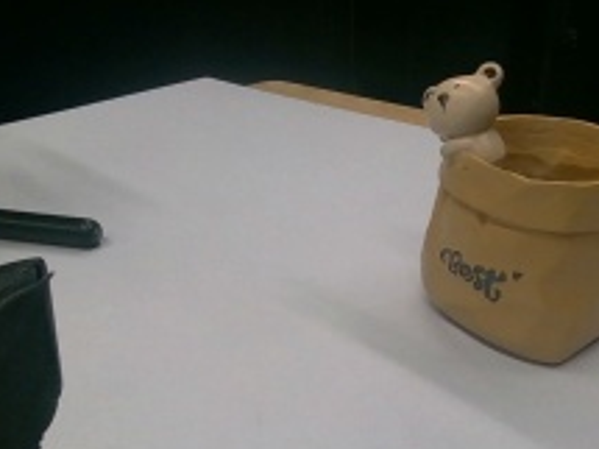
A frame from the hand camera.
what is distance between point 201,308 and point 257,185
Answer in metres. Tell me briefly.
0.154 m
depth from camera for point 157,143
Answer in metres. Tell me briefly.
The depth is 0.516 m.
Next, the distance between the tan bag-shaped pot at 533,246 and point 157,143. Answer in metres. Tell me briefly.
The distance is about 0.372 m.
How far is the tan bag-shaped pot at 533,246 from where the picture was taken (metres)? Tell me briefly.
The tan bag-shaped pot at 533,246 sits about 0.214 m away.
Point 371,179 — depth (metres)? Tell me briefly.
Somewhere near 0.420 m.
Next: point 73,310 or point 463,355, which is closer to the camera? Tell me briefly.
The nearer one is point 463,355.
Between point 73,310 and point 371,179, what's the distance (metres)? Tell me briefly.
The distance is about 0.218 m.
Tell me how far into the scene point 257,185 sits, measured from the camera. Answer in metres. Tell me briefly.
0.424 m, roughly.
